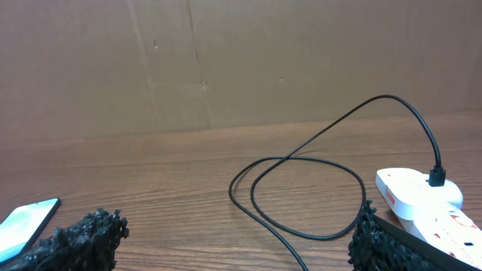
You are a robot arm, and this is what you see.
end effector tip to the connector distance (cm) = 27.9
